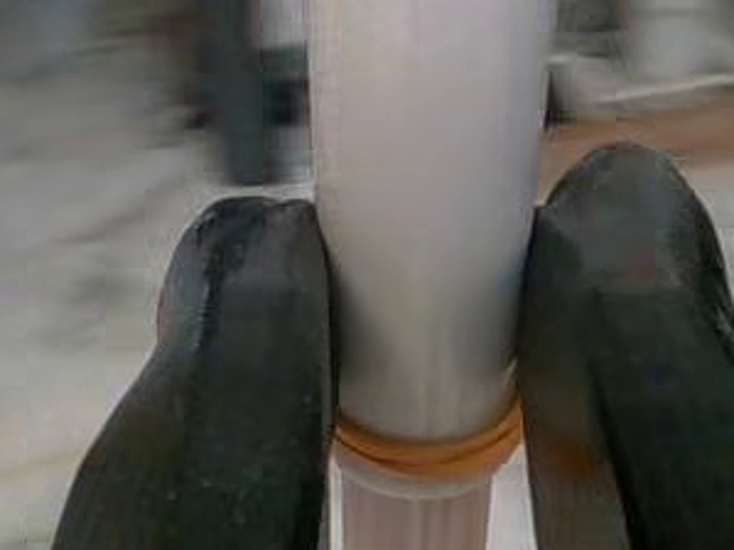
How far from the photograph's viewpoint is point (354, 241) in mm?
87

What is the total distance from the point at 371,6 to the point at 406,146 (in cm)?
1.2

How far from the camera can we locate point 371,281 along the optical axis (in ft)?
0.290

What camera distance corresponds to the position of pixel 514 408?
0.108 meters

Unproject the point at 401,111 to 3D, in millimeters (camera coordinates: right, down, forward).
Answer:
(3, -13, 80)

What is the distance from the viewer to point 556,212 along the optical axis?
9.6 centimetres

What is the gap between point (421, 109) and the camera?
0.263 feet

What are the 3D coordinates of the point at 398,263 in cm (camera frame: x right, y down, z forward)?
(0.3, -0.1, 8.7)

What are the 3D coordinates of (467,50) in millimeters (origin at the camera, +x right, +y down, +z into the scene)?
(8, -18, 79)

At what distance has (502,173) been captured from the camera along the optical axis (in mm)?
87

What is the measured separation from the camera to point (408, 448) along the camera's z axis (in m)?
0.097

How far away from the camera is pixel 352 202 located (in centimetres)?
8.4

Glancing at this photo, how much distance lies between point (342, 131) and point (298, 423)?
0.026 m

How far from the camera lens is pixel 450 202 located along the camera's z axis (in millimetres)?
85
